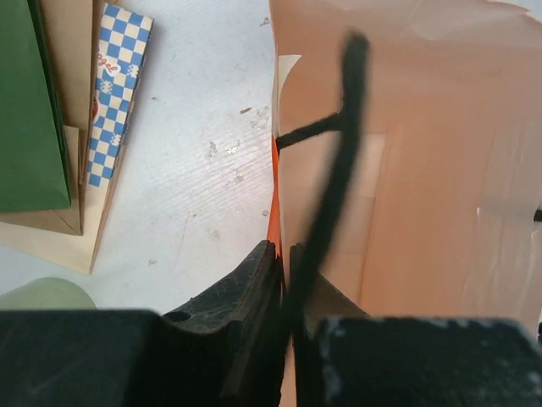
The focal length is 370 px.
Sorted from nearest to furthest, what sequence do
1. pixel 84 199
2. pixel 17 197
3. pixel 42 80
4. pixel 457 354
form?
pixel 457 354, pixel 42 80, pixel 17 197, pixel 84 199

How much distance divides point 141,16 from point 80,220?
21.5 cm

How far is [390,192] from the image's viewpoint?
248 mm

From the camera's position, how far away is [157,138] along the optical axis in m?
0.400

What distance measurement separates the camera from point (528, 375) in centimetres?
2.8

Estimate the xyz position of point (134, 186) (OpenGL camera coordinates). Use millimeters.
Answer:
(-147, 18, -407)

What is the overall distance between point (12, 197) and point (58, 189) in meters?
0.049

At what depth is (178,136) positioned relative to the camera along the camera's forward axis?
398mm

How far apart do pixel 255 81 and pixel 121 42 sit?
133 mm

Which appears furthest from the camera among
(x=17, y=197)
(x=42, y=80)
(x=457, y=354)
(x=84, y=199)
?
(x=84, y=199)

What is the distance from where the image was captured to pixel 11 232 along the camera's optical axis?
0.417m

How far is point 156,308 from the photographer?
41.8cm

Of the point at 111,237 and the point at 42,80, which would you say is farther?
the point at 111,237

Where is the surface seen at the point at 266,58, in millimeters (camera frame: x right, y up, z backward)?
(-4, 151, -384)

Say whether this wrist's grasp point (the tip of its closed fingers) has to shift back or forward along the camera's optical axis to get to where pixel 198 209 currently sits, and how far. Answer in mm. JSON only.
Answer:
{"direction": "forward", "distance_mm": 254}

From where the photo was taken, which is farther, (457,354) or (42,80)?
(42,80)

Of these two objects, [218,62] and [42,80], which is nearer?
[42,80]

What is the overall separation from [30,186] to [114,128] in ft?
0.310

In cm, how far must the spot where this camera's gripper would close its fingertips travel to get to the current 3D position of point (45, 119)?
30.3

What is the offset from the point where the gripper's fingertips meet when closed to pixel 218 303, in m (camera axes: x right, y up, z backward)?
(-0.017, -0.004, 0.065)

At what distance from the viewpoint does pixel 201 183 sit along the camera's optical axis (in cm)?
40.1

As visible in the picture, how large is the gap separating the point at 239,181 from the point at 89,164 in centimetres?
15.4

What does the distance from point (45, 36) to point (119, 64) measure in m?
0.066

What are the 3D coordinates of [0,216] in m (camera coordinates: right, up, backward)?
(-0.285, -0.014, -0.404)

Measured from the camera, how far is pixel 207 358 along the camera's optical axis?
52mm

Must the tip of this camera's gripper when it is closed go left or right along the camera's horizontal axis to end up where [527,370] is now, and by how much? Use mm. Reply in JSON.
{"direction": "right", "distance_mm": 16}

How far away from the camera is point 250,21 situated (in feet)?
1.251
